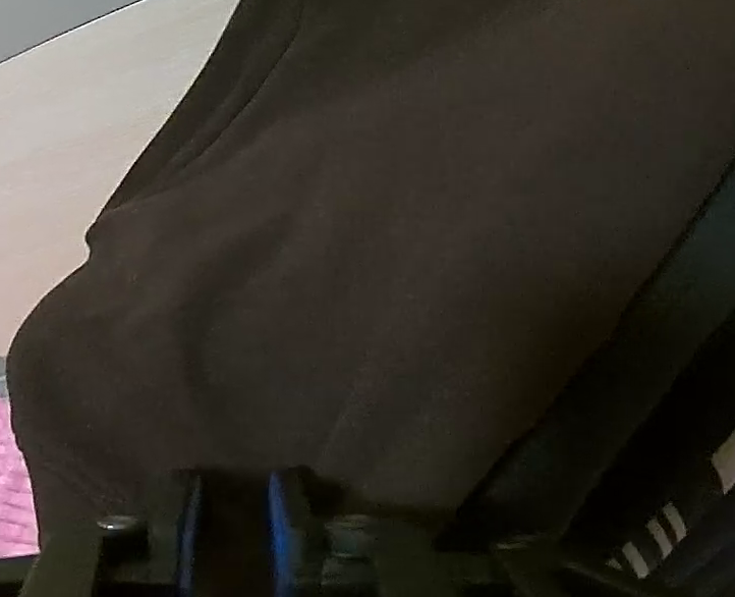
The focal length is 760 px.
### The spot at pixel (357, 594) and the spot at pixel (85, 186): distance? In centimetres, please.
approximately 49 cm

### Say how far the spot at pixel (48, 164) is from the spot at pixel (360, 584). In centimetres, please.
approximately 50 cm

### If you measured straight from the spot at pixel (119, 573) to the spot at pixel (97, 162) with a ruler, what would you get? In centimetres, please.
approximately 46 cm

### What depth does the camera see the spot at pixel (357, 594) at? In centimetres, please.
approximately 10 cm

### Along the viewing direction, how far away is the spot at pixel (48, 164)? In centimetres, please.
approximately 51 cm

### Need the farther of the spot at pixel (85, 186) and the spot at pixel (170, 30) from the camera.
the spot at pixel (85, 186)

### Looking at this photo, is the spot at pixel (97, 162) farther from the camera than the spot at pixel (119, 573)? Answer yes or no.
yes

